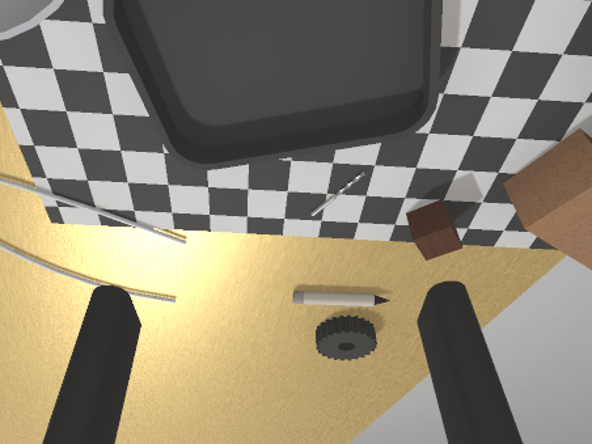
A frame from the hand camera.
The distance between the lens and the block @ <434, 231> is 32.9 centimeters.
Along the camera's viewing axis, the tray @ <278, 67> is 26.1 centimeters out.
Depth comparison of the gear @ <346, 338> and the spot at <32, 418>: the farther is the spot at <32, 418>.
